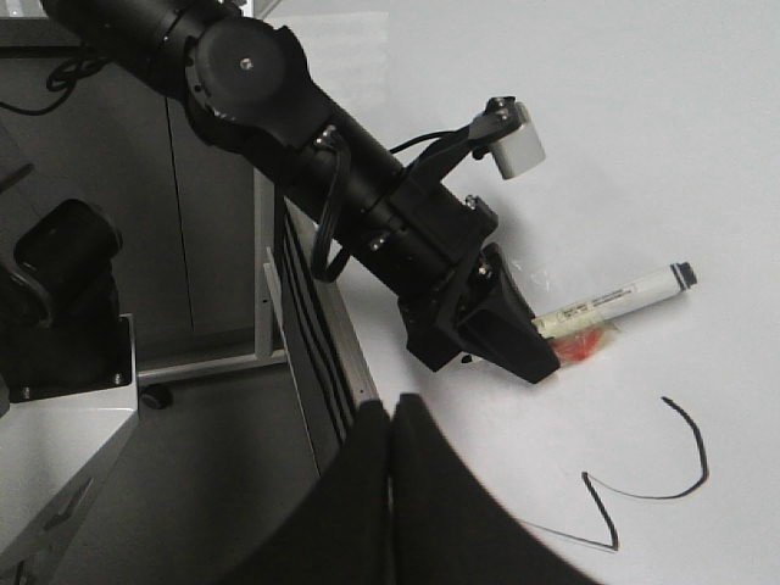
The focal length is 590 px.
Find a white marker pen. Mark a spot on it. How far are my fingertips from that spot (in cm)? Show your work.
Where the fingertips would meet: pixel (398, 442), depth ≈ 11.7 cm
White marker pen: pixel (664, 283), depth ≈ 33.5 cm
Ahead = object depth - fingertip depth = 33.5 - 11.7 = 21.8 cm
Right of the fingertips ≈ 15.0 cm
Down from the fingertips ≈ -3.0 cm
Total distance = sqrt(ahead^2 + right^2 + down^2) = sqrt(21.8^2 + 15.0^2 + (-3.0)^2) = 26.6 cm
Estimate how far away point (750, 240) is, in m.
0.321
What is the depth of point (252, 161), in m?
0.321
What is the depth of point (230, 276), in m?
1.285
